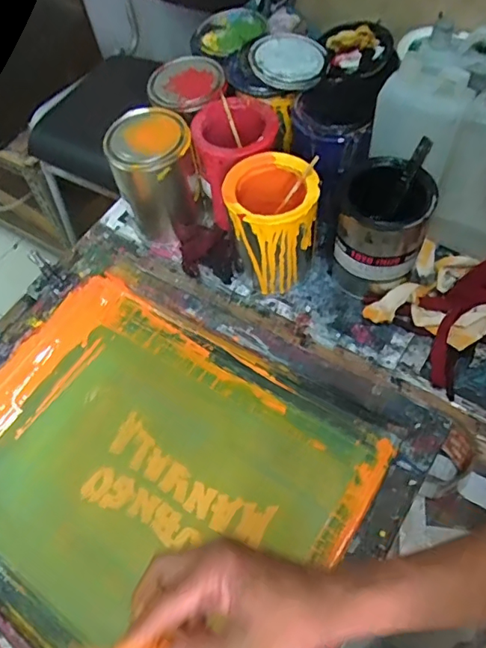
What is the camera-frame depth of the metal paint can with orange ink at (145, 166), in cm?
71.4
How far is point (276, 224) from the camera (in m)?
0.607
